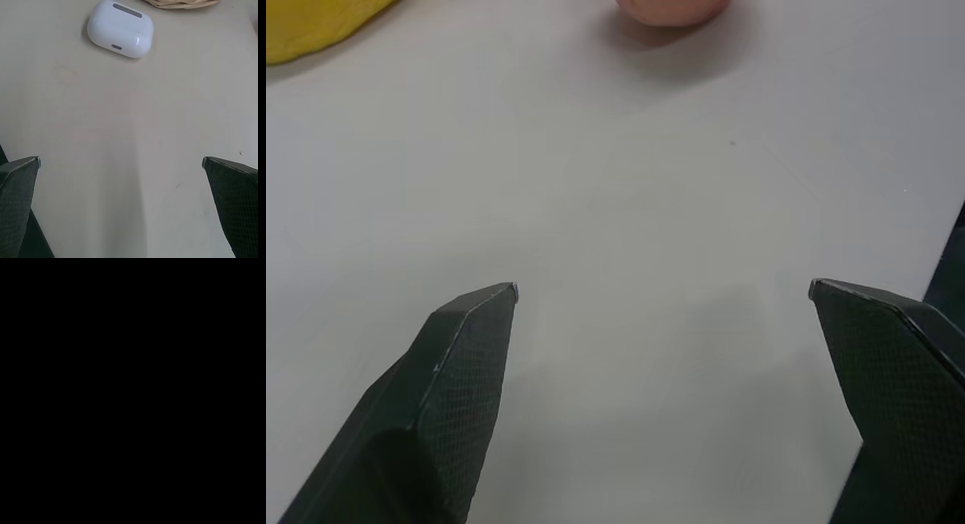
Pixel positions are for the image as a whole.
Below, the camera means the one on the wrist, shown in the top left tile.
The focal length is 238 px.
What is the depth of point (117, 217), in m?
0.146
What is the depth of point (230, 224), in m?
0.080
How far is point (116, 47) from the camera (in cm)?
19.9
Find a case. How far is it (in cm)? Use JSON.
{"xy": [120, 27], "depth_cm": 20.0}
